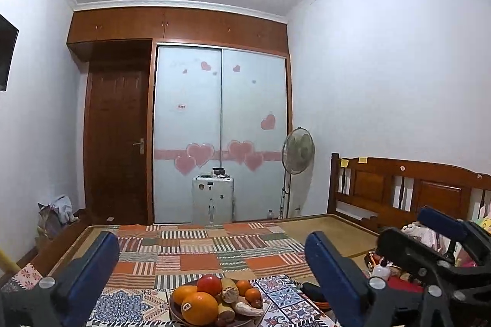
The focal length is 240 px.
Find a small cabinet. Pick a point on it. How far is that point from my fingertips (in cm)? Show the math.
Where the fingertips would meet: pixel (212, 229), depth ≈ 13.1 cm
Small cabinet: pixel (213, 199), depth ≈ 203.7 cm
Ahead = object depth - fingertip depth = 203.7 - 13.1 = 190.6 cm
Right of the fingertips ≈ 0.1 cm
Down from the fingertips ≈ 23.6 cm
Straight-line distance = √(ahead² + right² + down²) = √(190.6² + 0.1² + 23.6²) = 192.1 cm
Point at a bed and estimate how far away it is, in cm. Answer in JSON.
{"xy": [212, 246], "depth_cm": 122.4}
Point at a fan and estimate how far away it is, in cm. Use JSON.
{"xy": [297, 150], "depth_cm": 199.7}
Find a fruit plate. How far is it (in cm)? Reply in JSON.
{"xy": [252, 319], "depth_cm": 36.8}
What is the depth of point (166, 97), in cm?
228.5
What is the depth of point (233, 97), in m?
2.396
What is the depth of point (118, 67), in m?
2.686
